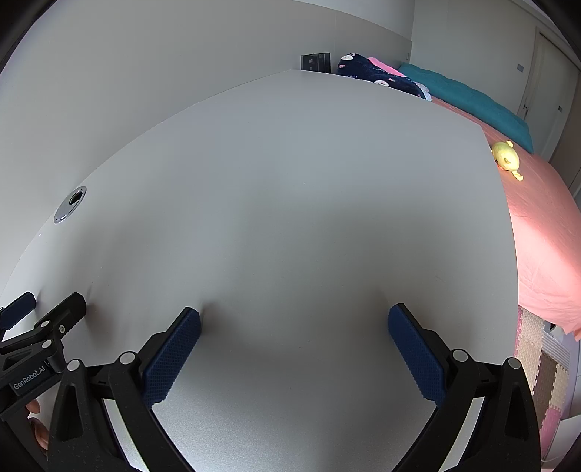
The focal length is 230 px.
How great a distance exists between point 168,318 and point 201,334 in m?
0.02

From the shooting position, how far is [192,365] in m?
0.10

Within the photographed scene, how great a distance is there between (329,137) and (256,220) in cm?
14.0

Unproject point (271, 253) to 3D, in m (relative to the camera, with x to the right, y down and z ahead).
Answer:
(-0.012, 0.011, 0.141)

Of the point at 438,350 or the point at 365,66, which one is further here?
the point at 365,66

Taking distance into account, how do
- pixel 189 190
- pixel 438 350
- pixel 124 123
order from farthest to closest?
pixel 124 123
pixel 189 190
pixel 438 350

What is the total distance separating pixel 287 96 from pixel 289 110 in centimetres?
7.4

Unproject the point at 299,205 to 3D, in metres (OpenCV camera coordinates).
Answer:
(0.007, -0.023, 0.167)

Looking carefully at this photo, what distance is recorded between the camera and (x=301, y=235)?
149mm

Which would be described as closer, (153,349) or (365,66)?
(153,349)

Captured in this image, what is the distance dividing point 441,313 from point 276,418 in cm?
11.1

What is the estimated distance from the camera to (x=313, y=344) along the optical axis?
106 mm

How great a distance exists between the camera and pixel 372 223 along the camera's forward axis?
15.5cm

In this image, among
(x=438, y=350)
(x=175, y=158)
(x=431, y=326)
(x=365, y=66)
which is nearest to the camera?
(x=438, y=350)

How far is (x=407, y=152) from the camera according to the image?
22.0 cm

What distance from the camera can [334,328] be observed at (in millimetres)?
111

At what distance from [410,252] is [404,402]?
0.314 feet

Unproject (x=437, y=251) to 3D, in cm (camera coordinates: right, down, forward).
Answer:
(10.6, 1.0, 13.9)

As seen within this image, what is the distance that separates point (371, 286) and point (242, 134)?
0.706 ft

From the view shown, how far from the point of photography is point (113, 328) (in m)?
0.11

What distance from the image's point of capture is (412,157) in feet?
0.70

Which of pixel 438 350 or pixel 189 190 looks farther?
pixel 189 190

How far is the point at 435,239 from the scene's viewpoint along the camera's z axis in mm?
146
